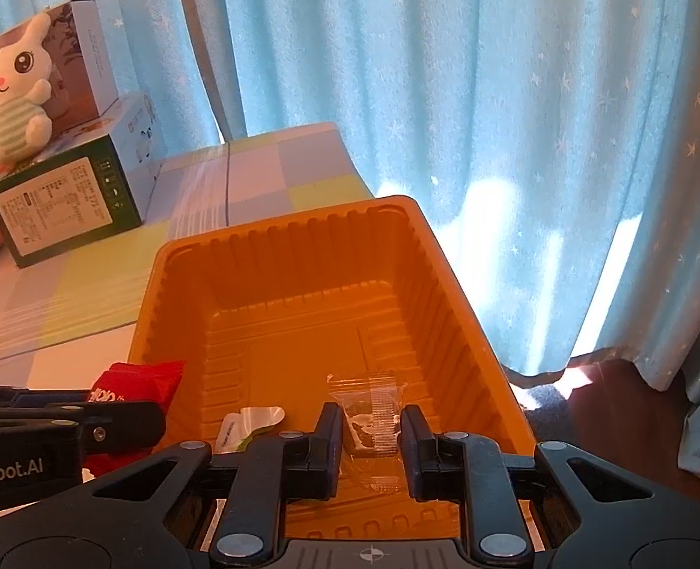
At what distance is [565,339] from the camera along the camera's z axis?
3.265 feet

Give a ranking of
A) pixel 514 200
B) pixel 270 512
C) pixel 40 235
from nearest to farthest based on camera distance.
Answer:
pixel 270 512
pixel 40 235
pixel 514 200

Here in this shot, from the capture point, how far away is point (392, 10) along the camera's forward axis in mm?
620

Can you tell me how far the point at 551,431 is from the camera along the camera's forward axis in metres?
1.036

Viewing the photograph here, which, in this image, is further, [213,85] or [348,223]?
[213,85]

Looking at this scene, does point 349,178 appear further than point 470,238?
No

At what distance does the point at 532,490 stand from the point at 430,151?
74.8 centimetres

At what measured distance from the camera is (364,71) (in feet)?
2.287

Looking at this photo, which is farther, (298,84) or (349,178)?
(298,84)

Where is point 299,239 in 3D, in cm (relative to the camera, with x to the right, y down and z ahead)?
(-4.1, -3.6, 36.3)

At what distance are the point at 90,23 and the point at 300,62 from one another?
14.09 inches

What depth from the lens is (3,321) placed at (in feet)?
1.361

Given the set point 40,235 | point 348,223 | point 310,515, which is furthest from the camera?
point 40,235

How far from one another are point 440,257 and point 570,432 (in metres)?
0.972

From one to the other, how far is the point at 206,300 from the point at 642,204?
0.841 metres

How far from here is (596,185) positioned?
725mm

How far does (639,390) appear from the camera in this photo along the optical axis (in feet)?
3.513

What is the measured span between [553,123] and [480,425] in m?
0.662

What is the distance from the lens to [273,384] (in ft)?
1.034

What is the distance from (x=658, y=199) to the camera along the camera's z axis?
77.6 centimetres

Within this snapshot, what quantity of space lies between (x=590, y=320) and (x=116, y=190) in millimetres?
1030

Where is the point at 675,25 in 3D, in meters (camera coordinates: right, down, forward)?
(0.534, -0.446, 0.513)

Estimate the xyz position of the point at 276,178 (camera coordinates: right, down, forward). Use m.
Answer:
(-0.094, -0.137, 0.564)
